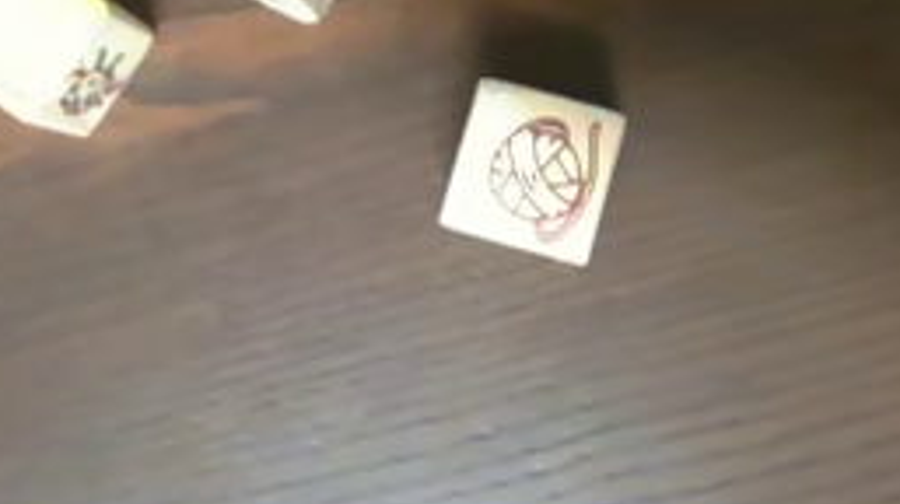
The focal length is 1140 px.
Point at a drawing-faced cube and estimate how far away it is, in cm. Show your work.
Location: (537, 169)
Edges: (456, 147), (607, 191)
Apparent size = √((607 − 456)² + (191 − 147)²) = 157 px
True size ≈ 3.1 cm
Depth = focal length × true size ÷ apparent size = 1140 × 3.1 ÷ 157 = 22.5 cm
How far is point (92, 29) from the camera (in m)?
0.236
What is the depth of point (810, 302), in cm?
24.3
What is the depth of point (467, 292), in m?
0.251
